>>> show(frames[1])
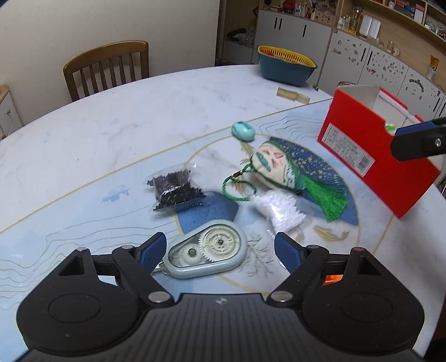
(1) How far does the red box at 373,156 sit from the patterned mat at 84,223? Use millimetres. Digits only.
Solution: 407
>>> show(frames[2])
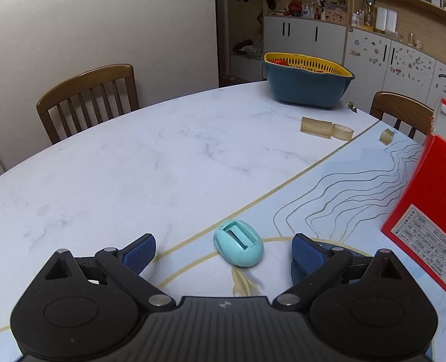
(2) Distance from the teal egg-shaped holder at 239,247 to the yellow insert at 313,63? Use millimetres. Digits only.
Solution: 461
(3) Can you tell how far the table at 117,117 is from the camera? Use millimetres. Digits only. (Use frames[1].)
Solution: 345
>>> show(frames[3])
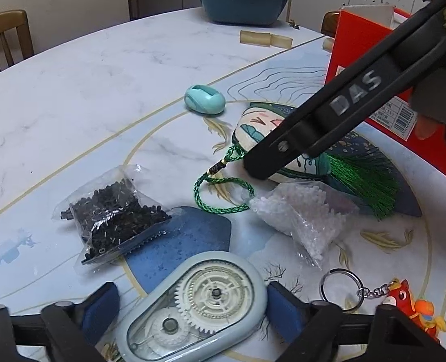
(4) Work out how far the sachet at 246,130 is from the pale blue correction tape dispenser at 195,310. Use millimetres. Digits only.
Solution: 119
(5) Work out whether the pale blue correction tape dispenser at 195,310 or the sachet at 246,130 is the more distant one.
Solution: sachet
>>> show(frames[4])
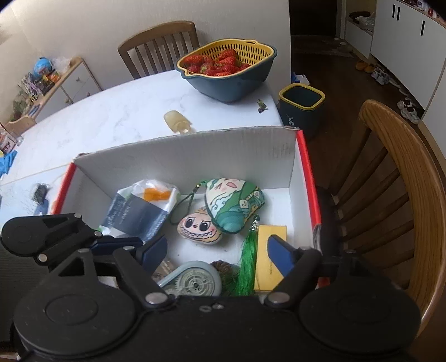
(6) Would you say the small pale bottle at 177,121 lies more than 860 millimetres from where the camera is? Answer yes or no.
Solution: no
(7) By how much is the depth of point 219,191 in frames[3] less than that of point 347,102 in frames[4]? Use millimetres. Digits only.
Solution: 1134
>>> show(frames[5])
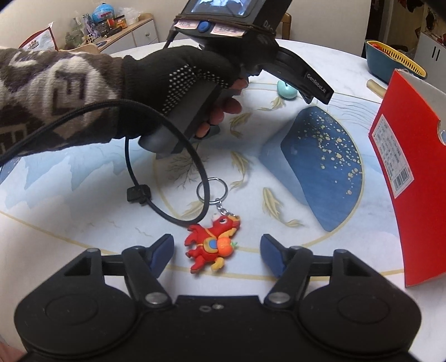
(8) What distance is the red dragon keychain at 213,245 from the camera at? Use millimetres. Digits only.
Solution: 156
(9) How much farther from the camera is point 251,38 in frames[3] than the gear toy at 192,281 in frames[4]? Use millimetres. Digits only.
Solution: 240
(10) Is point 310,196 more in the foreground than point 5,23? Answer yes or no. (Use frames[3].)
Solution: yes
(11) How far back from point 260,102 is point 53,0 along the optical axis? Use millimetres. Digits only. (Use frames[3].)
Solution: 579
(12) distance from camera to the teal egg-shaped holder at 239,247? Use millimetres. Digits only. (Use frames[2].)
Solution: 146
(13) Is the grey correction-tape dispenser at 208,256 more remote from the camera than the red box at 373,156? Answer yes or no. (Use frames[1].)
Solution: no
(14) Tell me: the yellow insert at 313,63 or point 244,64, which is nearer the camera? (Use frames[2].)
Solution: yellow insert at 313,63
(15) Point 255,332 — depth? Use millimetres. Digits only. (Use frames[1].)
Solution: 44
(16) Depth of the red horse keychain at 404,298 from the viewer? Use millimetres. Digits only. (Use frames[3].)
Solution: 153
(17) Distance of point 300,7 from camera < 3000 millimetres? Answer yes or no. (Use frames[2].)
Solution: yes
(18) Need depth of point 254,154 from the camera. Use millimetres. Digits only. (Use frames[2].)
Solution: 259
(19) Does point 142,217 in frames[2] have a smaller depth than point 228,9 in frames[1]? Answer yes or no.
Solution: yes
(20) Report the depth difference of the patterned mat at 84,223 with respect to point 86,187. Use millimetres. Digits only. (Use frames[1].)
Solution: -32
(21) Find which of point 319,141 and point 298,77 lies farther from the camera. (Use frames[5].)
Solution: point 319,141
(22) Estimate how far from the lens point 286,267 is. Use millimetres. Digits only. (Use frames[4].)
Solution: 103
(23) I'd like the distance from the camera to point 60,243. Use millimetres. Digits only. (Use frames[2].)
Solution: 166
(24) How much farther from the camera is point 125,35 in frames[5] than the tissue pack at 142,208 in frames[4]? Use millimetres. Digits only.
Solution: 454
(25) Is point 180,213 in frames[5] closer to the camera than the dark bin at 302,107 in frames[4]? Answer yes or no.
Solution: yes
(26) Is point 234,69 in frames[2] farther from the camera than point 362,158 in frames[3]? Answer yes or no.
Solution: yes
